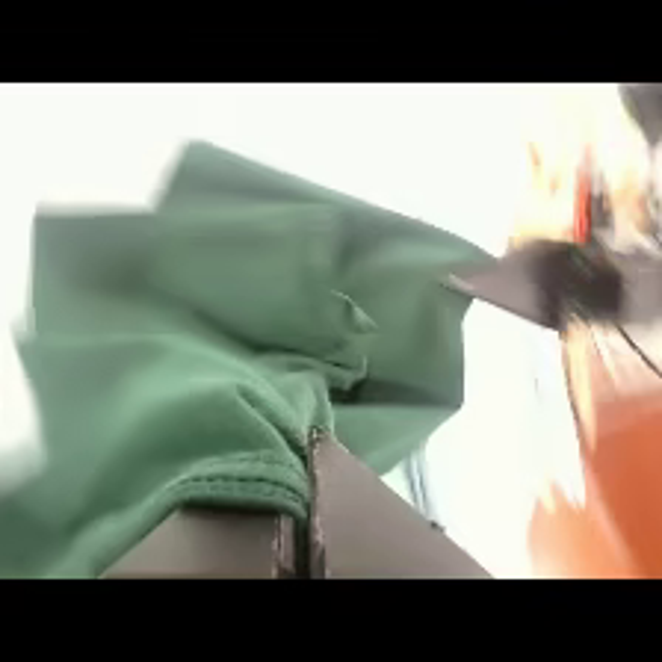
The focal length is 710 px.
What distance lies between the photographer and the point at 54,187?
42.5cm

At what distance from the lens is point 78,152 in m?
0.45

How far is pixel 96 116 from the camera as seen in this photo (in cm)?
46.8

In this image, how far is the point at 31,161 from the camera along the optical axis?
418mm

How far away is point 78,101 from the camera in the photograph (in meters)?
0.46

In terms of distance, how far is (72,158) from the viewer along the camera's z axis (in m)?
0.44
